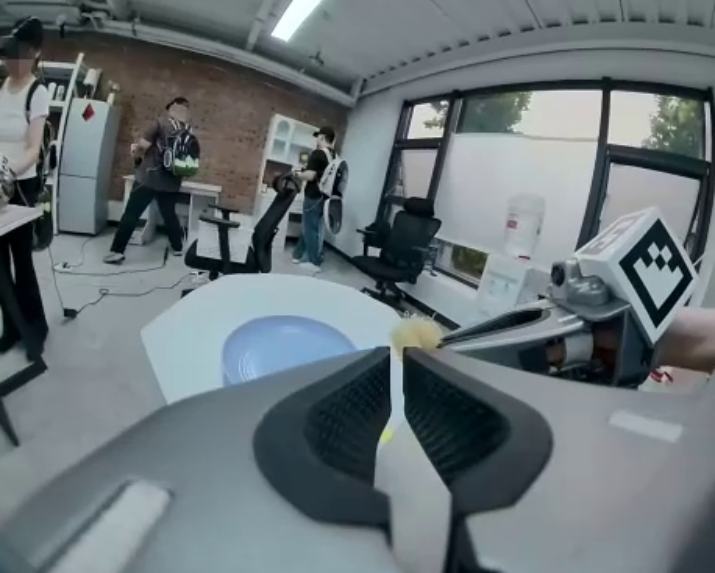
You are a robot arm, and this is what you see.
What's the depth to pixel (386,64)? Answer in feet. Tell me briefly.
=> From the lens, pixel (386,64) is about 7.2 feet away.
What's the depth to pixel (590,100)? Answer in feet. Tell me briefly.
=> From the lens, pixel (590,100) is about 3.1 feet away.
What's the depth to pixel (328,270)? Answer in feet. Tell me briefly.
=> From the lens, pixel (328,270) is about 9.5 feet away.
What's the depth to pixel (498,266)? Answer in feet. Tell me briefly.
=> From the lens, pixel (498,266) is about 4.7 feet away.
